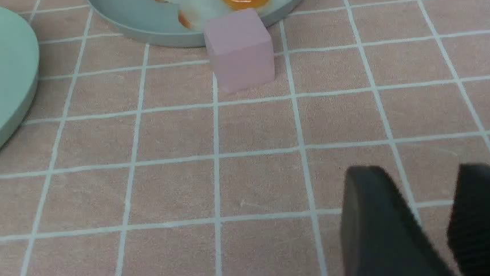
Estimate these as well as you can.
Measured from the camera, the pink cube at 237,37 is 30.4 centimeters away.
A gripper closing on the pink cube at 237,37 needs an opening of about 3.7 centimeters.
